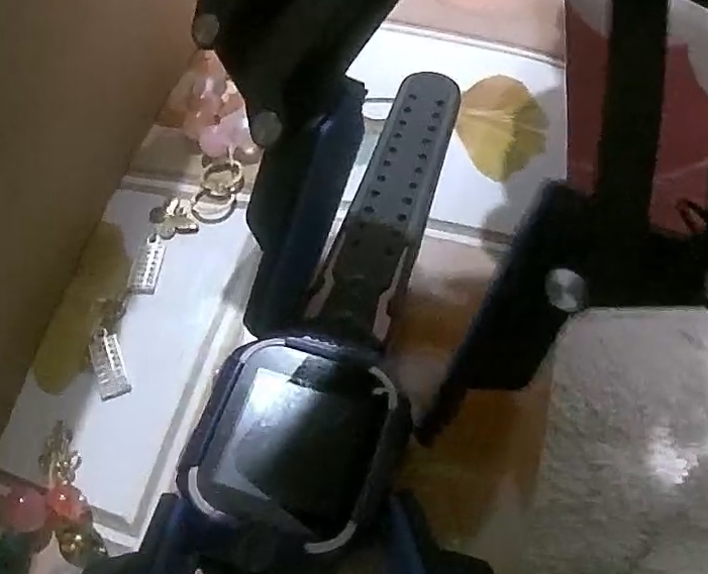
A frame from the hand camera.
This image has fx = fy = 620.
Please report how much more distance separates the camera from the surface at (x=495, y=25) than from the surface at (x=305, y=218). ~9.4 centimeters
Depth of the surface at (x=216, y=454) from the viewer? ~11.1 centimeters
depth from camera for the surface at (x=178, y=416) ~13.3 centimeters
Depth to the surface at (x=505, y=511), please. ~12.3 centimeters
